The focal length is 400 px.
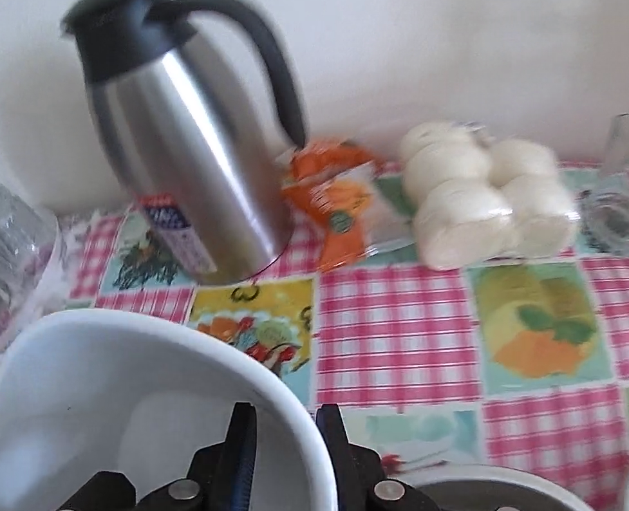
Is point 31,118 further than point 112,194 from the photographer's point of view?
No

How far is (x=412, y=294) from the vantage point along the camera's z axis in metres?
0.319

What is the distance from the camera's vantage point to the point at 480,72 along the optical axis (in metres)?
0.366

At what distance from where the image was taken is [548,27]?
311 mm

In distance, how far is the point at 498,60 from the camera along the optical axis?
352 mm

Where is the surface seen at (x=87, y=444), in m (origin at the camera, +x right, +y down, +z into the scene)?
(-0.082, 0.067, 0.114)

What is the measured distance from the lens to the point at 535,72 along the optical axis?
0.354 meters

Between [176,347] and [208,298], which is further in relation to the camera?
[208,298]

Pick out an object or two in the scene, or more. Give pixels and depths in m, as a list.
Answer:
- plate (551, 507): 0.156 m
- checked tablecloth (403, 320): 0.306 m

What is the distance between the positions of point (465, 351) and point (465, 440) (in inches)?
2.69

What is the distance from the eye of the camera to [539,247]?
30.2cm

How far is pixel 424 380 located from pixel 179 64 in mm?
280

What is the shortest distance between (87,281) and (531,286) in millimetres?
461

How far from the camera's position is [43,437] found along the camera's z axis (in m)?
0.099

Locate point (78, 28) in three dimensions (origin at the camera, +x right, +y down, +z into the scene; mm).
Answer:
(-147, -156, 194)

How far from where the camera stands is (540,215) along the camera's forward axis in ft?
0.895

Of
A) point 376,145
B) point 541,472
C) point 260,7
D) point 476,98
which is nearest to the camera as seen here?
point 541,472

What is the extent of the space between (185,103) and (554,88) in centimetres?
38.8
